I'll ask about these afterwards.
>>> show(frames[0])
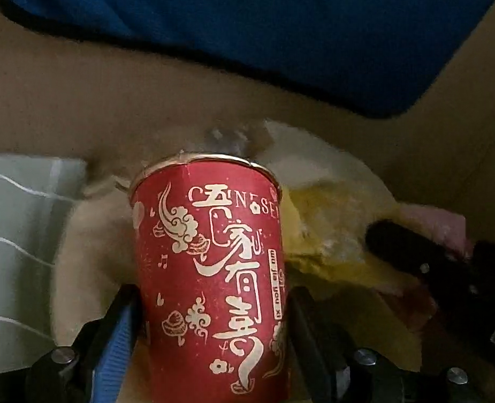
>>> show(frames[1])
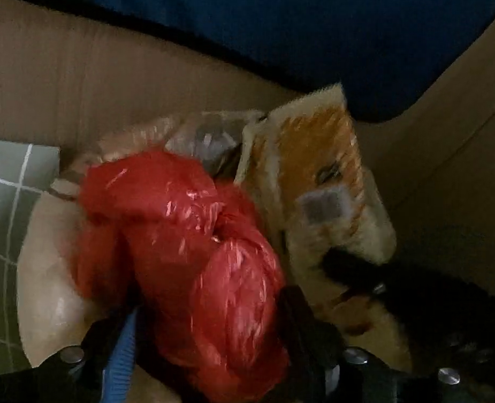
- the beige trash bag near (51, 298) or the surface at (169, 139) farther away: The surface at (169, 139)
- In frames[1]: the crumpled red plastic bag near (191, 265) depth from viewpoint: 9.9 cm
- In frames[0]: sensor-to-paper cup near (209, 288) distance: 9.5 cm
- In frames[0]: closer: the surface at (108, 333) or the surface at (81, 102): The surface at (108, 333)
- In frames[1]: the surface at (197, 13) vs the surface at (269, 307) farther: The surface at (197, 13)
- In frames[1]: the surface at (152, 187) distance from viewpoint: 10.0 cm
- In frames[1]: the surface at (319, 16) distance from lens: 18.0 cm
